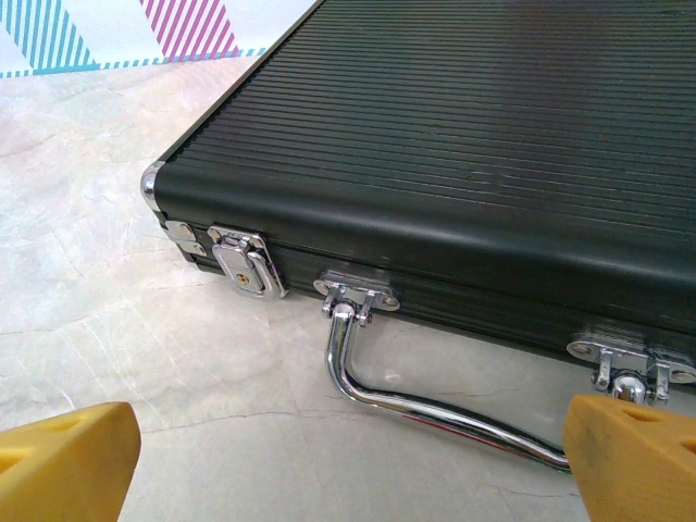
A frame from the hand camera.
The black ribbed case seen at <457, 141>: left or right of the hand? Right.
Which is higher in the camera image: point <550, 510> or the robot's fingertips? The robot's fingertips.
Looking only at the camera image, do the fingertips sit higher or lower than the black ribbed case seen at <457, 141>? Lower.
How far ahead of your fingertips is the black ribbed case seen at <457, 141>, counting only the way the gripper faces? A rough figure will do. Around 10 cm.
